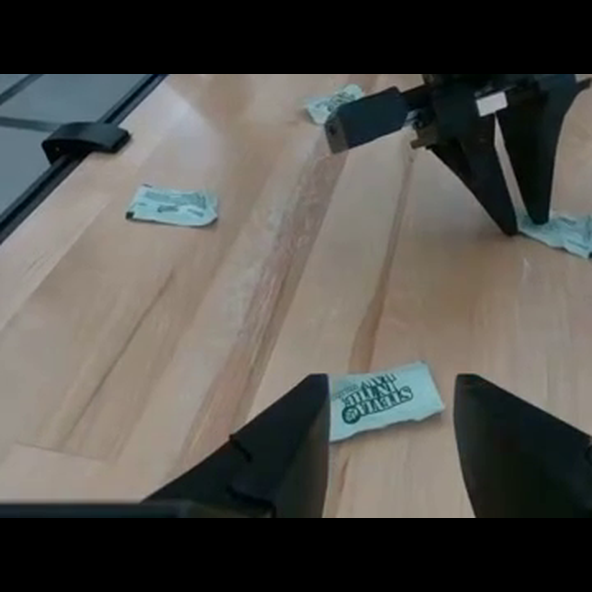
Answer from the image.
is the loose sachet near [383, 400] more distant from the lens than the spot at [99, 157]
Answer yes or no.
no

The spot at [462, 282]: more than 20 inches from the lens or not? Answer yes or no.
no

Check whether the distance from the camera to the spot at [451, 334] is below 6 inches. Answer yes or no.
no

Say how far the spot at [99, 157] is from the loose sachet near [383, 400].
10.9 inches

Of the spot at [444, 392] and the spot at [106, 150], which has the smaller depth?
the spot at [444, 392]

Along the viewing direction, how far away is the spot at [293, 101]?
16.9 inches

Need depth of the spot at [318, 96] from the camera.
16.9 inches

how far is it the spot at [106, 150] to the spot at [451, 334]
10.9 inches

